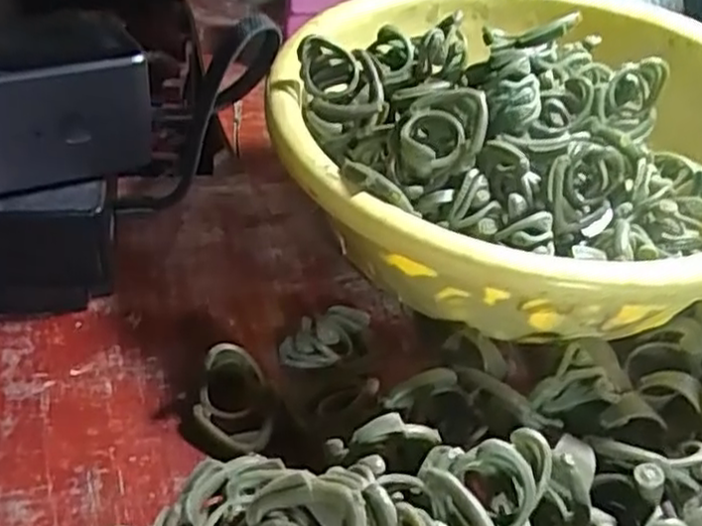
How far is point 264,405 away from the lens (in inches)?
10.11

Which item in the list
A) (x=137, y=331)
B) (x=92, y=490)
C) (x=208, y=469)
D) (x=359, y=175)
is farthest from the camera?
(x=137, y=331)

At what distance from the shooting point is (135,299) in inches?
12.00

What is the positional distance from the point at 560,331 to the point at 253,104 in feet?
1.004

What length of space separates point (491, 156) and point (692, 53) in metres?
0.143

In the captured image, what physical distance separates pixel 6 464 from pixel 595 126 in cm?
26.7

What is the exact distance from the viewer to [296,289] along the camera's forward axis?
0.328 metres

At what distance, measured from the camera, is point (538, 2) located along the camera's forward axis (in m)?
0.395

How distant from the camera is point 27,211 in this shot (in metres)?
0.268

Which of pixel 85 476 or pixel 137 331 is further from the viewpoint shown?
pixel 137 331

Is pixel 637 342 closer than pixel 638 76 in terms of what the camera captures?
Yes

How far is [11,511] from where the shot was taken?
0.221m

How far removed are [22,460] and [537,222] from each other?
199 mm

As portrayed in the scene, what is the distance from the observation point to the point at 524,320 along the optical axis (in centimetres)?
27.6

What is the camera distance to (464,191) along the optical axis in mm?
281

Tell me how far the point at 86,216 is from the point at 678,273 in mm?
209

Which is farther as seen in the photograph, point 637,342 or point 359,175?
point 637,342

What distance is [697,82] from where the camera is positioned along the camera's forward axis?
1.200ft

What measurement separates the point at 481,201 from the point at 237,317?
0.360 ft

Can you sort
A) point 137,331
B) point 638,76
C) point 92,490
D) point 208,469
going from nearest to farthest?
point 208,469 → point 92,490 → point 137,331 → point 638,76

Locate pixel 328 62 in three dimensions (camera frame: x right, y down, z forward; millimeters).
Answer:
(-10, -85, 307)

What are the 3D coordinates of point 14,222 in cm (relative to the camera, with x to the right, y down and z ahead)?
(-12.7, -1.5, 26.8)

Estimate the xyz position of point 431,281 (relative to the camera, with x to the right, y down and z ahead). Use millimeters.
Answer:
(29, 7, 272)
